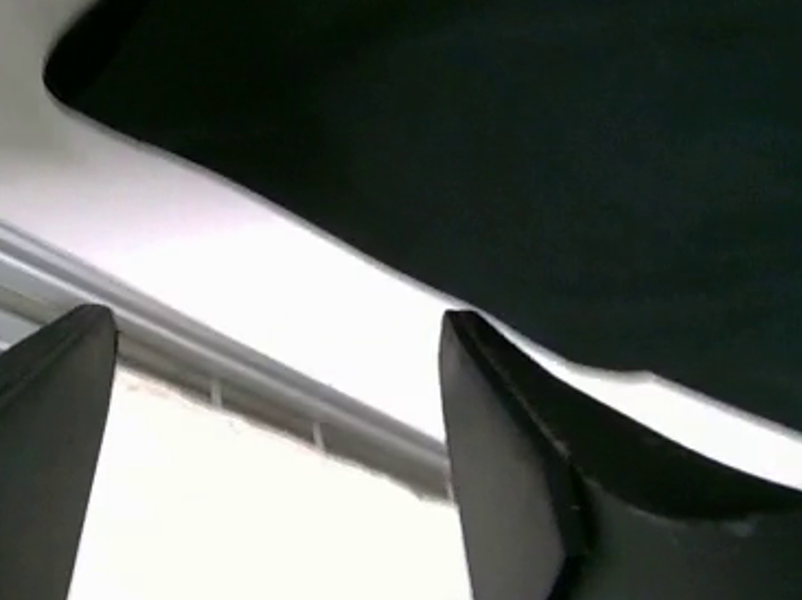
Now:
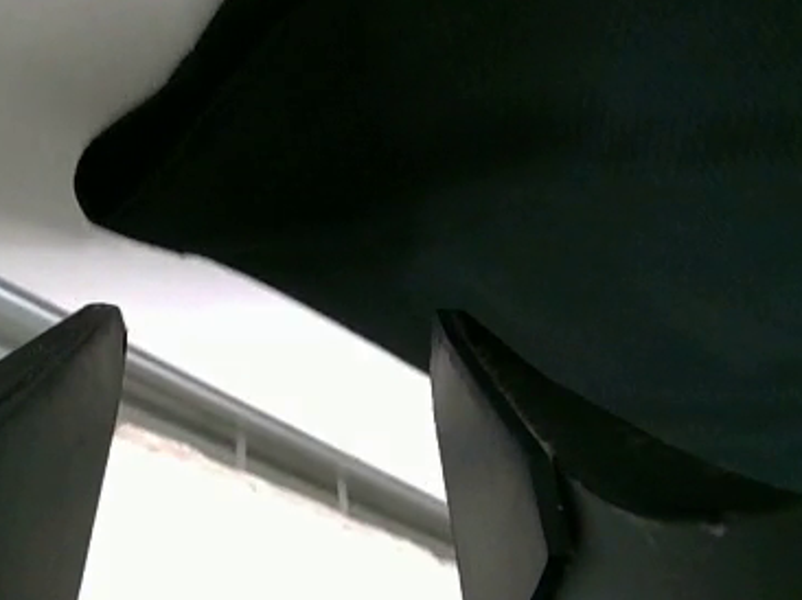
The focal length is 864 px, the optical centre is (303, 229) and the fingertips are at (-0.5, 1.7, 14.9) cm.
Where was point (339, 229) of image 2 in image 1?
[299, 119]
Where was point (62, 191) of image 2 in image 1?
[31, 99]
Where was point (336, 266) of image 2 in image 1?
[299, 163]
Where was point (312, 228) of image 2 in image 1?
[274, 122]
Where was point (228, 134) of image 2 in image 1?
[189, 22]
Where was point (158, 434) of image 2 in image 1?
[136, 376]
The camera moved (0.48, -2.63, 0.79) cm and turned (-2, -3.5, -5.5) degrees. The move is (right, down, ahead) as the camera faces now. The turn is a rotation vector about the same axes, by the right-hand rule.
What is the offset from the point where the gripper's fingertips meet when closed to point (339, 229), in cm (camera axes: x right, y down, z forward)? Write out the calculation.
In image 1: (299, 119)
Lens distortion: small
Without the rotation = (299, 119) rotated by (2, 3.5, 5.5) degrees = (364, 91)
Parallax in y = 91 - 229 = -138 px
Pixels from centre = 91 - 229 = -138 px
Depth = (focal length · move down - pixels from centre · move ahead) / parallax = (864 · (-2.63) - (-138) · 0.79) / (-138) = (-2272.32 - (-109.02)) / (-138) = -2163.3 / (-138) = 15.7 cm
Right of the camera = (x - centre x) · depth / focal length = (339 - 303) · 15.7 / 864 = 0.7 cm
Down from the camera = (y - centre y) · depth / focal length = (229 - 229) · 15.7 / 864 = 0.0 cm
From the fingertips = (right, down, depth) - fingertips = (0.7, 0.0, 15.7) - (-0.5, 1.7, 14.9) = (1.2, -1.7, 0.8) cm
Would closing now pinch that exact spot? no
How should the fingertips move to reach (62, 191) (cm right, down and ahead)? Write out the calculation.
In image 1: (31, 99)
Lens distortion: small
Without the rotation = (31, 99) rotated by (2, 3.5, 5.5) degrees = (101, 48)
Parallax in y = 48 - 191 = -143 px
Pixels from centre = 48 - 229 = -181 px
Depth = (focal length · move down - pixels from centre · move ahead) / parallax = (864 · (-2.63) - (-181) · 0.79) / (-143) = (-2272.32 - (-142.99)) / (-143) = -2129.33 / (-143) = 14.9 cm
Right of the camera = (x - centre x) · depth / focal length = (62 - 303) · 14.9 / 864 = -4.2 cm
Down from the camera = (y - centre y) · depth / focal length = (191 - 229) · 14.9 / 864 = -0.7 cm
From the fingertips = (right, down, depth) - fingertips = (-4.2, -0.7, 14.9) - (-0.5, 1.7, 14.9) = (-3.7, -2.4, 0.0) cm
Would closing now pinch that exact spot? no
